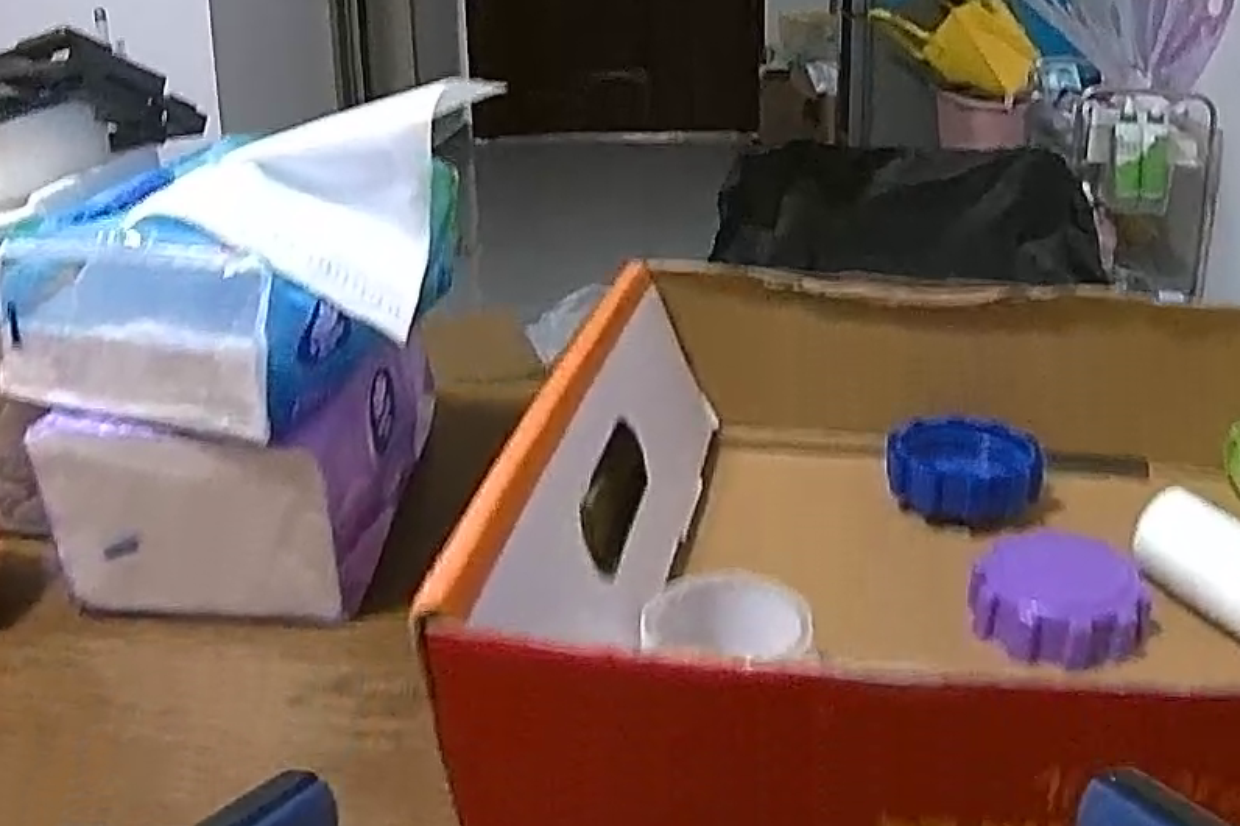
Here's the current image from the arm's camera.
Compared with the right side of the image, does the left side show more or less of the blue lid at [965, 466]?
less
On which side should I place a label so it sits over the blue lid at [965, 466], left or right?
right
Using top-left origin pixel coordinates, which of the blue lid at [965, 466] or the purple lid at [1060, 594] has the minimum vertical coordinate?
the blue lid
